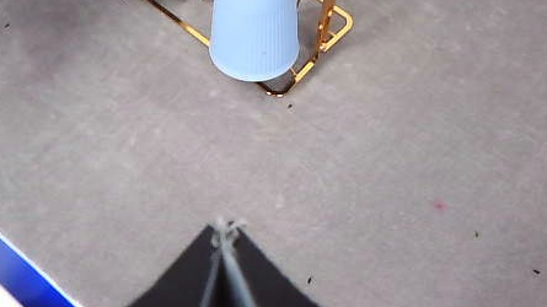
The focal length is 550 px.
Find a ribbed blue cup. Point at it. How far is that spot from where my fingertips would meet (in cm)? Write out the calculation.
Where the fingertips would meet: at (226, 237), depth: about 13.4 cm
Ribbed blue cup: at (255, 43), depth: about 44.9 cm
Ahead = object depth - fingertip depth = 44.9 - 13.4 = 31.5 cm
Right of the fingertips: about 2.3 cm
Down from the fingertips: about -9.7 cm
Straight-line distance = sqrt(ahead^2 + right^2 + down^2) = sqrt(31.5^2 + 2.3^2 + (-9.7)^2) = 33.0 cm
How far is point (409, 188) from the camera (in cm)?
48.6
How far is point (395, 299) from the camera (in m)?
0.443
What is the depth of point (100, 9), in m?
0.570
